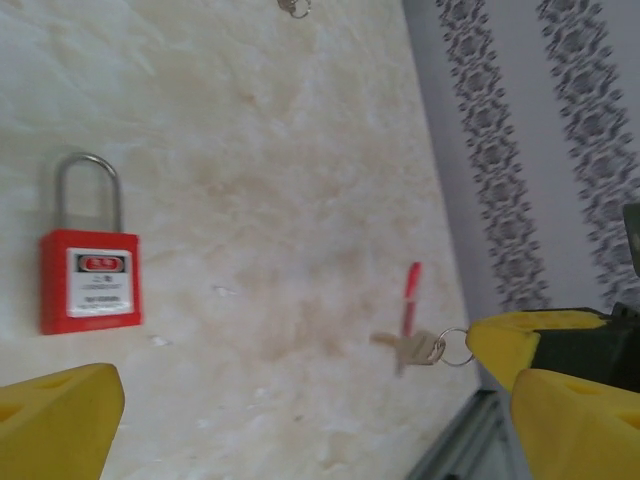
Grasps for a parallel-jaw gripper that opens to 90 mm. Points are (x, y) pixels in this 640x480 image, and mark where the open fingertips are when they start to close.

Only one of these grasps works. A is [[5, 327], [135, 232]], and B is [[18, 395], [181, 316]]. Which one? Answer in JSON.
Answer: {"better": "A", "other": "slips"}

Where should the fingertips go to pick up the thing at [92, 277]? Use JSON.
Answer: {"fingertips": [[11, 286], [147, 281]]}

